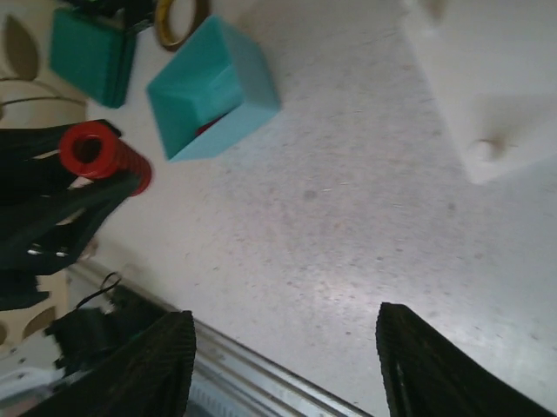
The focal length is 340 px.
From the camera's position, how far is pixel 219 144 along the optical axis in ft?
1.371

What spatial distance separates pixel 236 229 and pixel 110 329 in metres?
0.259

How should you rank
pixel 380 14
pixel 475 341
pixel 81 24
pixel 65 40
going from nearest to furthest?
pixel 475 341, pixel 380 14, pixel 81 24, pixel 65 40

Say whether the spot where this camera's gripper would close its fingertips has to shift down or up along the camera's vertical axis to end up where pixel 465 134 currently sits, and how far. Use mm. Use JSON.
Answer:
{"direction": "up", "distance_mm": 93}

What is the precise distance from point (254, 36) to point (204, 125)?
4.92 inches

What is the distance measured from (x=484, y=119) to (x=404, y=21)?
0.117m

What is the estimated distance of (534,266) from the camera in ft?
0.863

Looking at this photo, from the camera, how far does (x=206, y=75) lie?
1.427ft

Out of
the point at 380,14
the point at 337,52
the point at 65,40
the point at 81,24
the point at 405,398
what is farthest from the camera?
the point at 65,40

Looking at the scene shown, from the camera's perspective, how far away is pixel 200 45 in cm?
38.1

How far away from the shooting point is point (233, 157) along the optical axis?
44.0 centimetres

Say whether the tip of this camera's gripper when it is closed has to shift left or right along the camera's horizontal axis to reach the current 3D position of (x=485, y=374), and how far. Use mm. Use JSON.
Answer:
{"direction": "right", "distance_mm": 34}

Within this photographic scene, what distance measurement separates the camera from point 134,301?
58.8cm

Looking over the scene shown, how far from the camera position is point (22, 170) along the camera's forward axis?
0.193 m

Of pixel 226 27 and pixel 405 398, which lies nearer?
pixel 405 398

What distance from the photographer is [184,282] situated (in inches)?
20.52

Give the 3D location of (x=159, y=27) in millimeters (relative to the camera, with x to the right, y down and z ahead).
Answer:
(-167, -258, 480)

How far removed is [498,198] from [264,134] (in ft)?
0.824

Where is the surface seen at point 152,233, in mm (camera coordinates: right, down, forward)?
(-204, 43, 558)

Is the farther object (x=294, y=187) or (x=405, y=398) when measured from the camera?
(x=294, y=187)

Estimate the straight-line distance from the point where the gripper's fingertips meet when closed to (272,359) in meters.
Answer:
0.372

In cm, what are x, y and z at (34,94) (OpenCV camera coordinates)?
(-47.6, -22.3, 65.8)

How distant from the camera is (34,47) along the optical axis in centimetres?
63.6

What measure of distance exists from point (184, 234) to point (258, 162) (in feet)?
0.585

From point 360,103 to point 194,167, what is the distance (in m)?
0.255

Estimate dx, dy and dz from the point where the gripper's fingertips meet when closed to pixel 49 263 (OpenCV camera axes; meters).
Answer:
(-0.131, -0.001, 0.096)

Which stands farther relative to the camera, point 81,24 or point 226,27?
point 81,24
